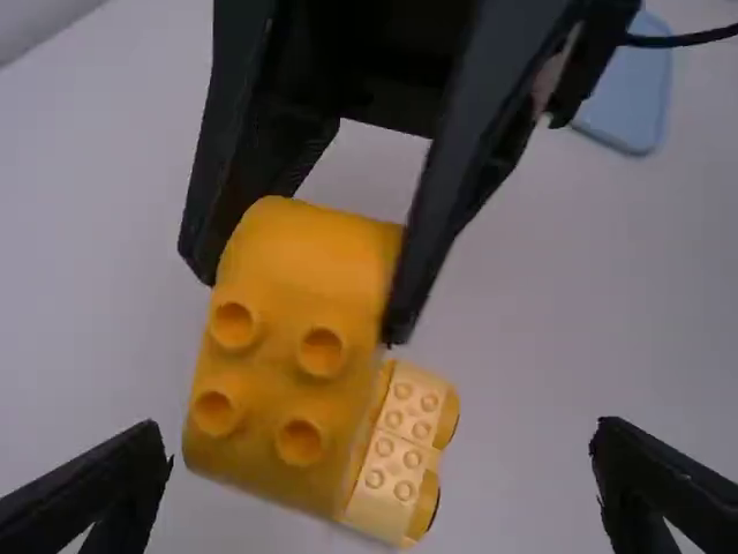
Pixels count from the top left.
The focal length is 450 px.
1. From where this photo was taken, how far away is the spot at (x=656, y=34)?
0.560m
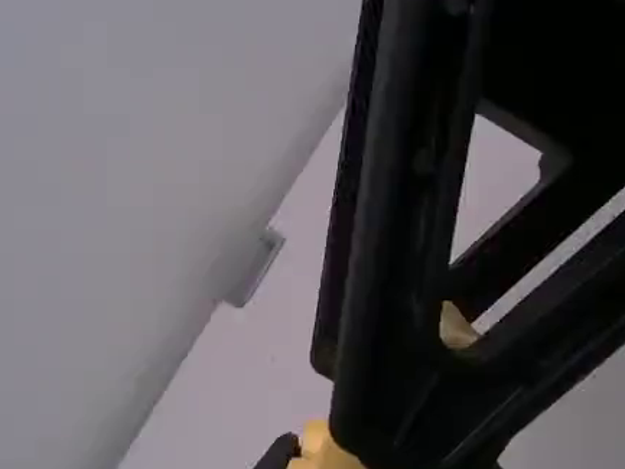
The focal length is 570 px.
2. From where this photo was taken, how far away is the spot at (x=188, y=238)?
0.455m
